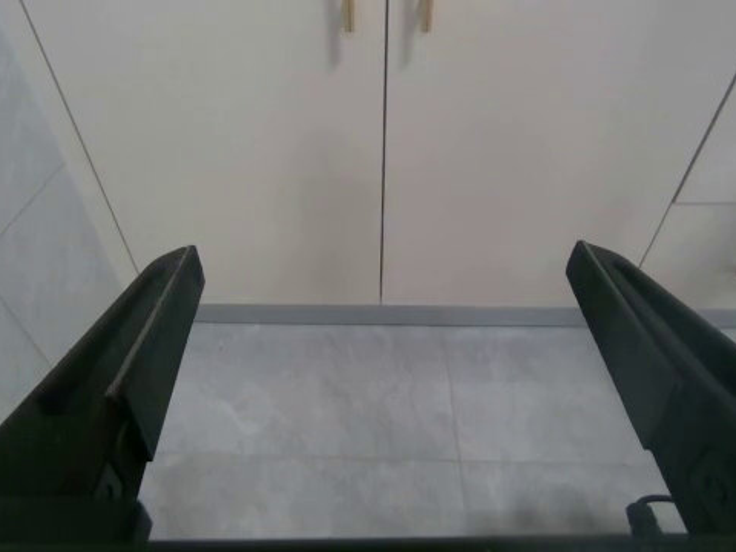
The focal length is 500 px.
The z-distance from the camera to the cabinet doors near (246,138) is 66.0 cm.
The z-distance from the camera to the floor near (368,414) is 88.0 cm.
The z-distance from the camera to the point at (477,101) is 62.0 cm.
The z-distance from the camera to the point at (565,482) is 79.0 cm.
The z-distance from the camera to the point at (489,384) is 91.7 cm.
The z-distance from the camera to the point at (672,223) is 74.9 cm.
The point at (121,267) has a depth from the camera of 83.8 cm.
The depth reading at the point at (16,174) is 58.8 cm.
